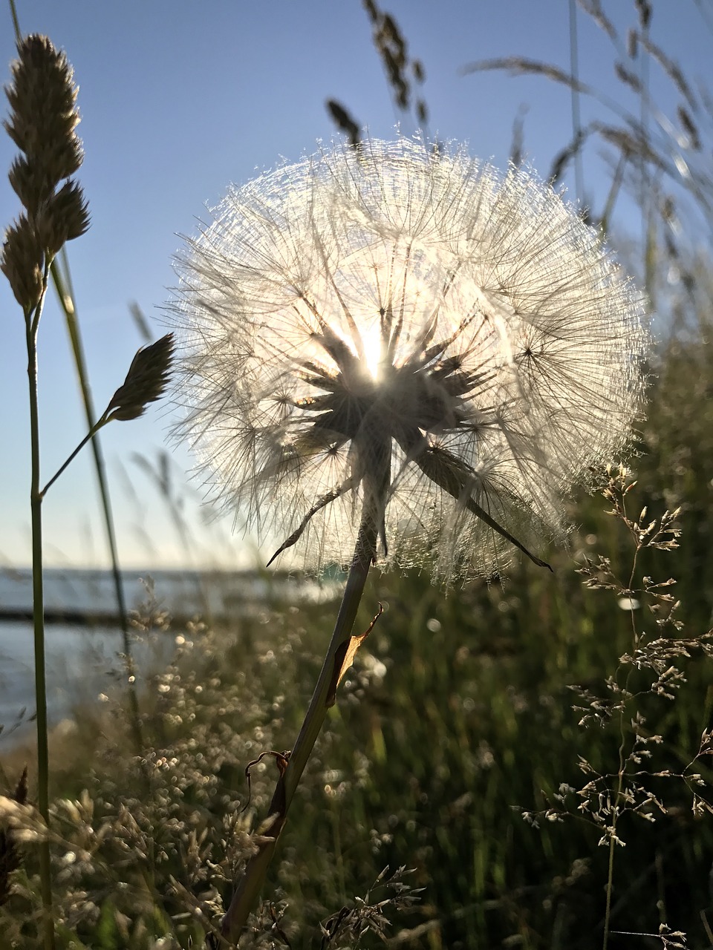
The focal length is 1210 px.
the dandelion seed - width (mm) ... 79
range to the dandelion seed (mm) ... 226
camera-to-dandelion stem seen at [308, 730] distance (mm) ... 187
